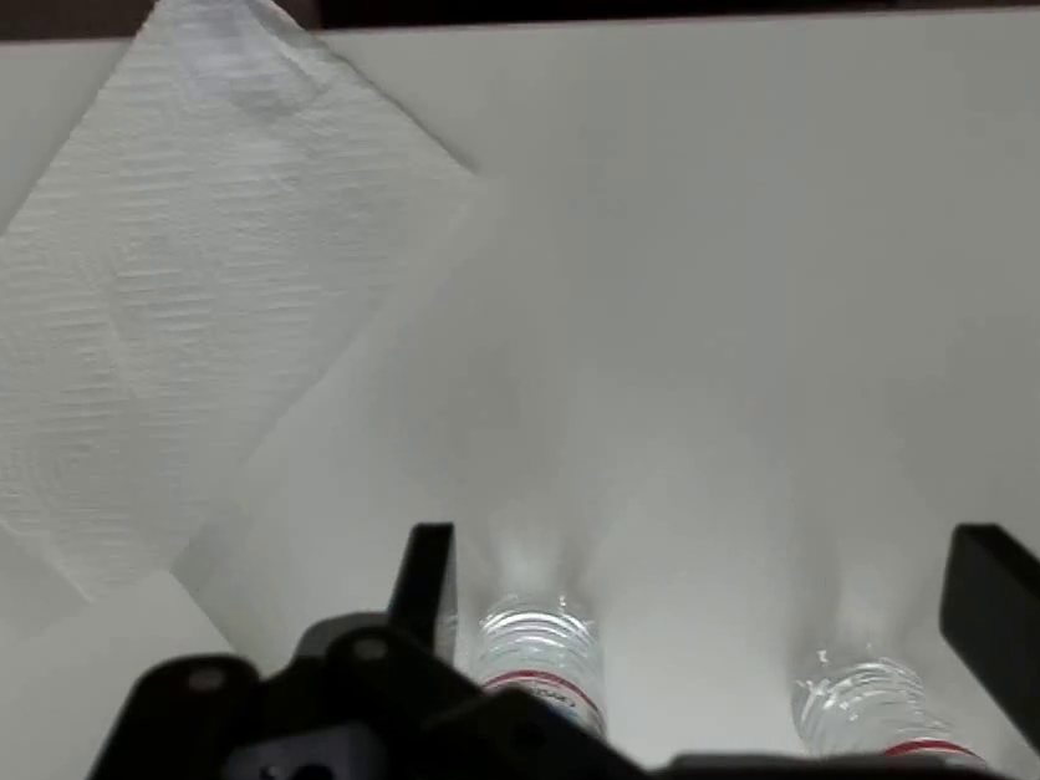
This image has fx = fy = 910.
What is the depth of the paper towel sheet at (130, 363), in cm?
44.8
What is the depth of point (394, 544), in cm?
45.5
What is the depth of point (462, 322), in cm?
42.4
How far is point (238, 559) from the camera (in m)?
0.460
